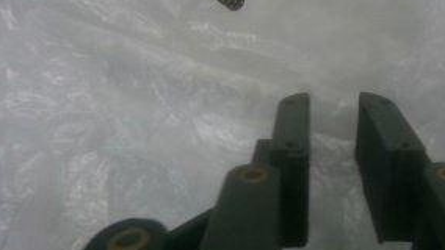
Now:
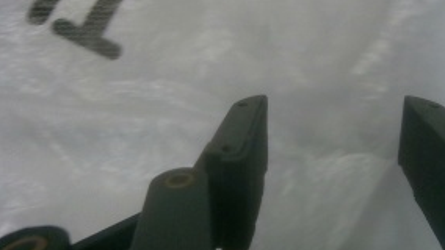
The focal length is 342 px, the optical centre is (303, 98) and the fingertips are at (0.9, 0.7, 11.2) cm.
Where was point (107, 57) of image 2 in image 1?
[227, 5]
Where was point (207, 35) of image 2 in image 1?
out of view
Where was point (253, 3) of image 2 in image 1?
out of view
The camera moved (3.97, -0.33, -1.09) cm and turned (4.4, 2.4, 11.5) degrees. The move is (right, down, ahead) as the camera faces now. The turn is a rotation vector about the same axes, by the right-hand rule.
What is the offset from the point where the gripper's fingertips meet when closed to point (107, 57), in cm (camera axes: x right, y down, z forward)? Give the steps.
Same point in image 1: (227, 5)
Lens distortion: small
With the camera's turn undone = (227, 5) rotated by (-4.4, -2.4, -11.5) degrees = (199, 50)
Parallax in x = 199 − 107 = 92 px
Pixels from centre = 199 − 303 = -104 px
Depth = (focal length × move right − pixels from centre × move ahead) ÷ parallax = (342 × 3.97 − (-104) × (-1.09)) ÷ 92 = (1357.74 − 113.36) ÷ 92 = 1244.38 ÷ 92 = 13.5 cm
Right of the camera = (x − centre x) × depth ÷ focal length = (107 − 303) × 13.5 ÷ 342 = -7.7 cm
Down from the camera = (y − centre y) × depth ÷ focal length = (57 − 98) × 13.5 ÷ 342 = -1.6 cm
Offset = (right, down, depth) − fingertips = (-7.7, -1.6, 13.5) − (0.9, 0.7, 11.2) = (-8.6, -2.3, 2.3) cm
Is that point where the fingertips would close? no
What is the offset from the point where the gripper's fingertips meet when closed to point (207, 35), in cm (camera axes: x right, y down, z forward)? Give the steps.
Same point in image 1: out of view, so can't triangulate
Estimated depth ≈ 14.0 cm
Right of the camera = (x − centre x) × depth ÷ focal length = (207 − 303) × 14.0 ÷ 342 = -3.9 cm
Down from the camera = (y − centre y) × depth ÷ focal length = (35 − 98) × 14.0 ÷ 342 = -2.6 cm
Offset = (right, down, depth) − fingertips = (-3.9, -2.6, 14.0) − (0.9, 0.7, 11.2) = (-4.8, -3.3, 2.8) cm
Is that point where the fingertips would close? no
